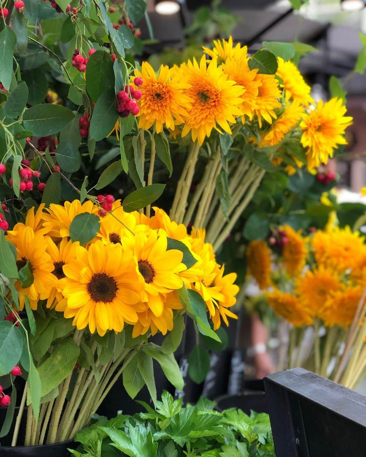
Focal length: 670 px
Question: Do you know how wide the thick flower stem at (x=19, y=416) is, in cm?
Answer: About 0.9 cm

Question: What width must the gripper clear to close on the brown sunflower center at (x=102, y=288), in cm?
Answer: About 4.6 cm

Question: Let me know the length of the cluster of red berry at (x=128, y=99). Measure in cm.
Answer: About 6.4 cm

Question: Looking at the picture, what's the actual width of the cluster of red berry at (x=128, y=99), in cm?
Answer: About 3.9 cm

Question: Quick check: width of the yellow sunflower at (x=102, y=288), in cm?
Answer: About 14.0 cm

